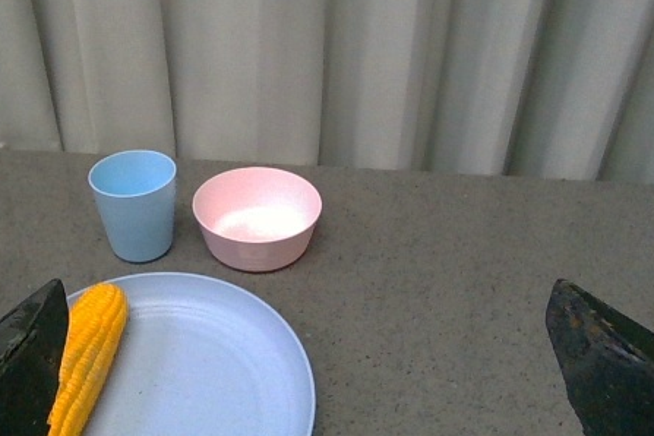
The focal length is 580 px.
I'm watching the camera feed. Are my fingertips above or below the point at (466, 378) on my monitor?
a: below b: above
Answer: b
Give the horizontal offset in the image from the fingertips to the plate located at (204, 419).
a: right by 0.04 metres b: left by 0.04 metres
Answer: b
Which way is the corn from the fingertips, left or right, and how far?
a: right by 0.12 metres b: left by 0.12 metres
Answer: b
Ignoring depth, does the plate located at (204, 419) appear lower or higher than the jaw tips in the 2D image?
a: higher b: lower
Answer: b
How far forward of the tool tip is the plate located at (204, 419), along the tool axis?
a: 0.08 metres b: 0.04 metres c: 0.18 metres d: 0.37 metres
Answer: c
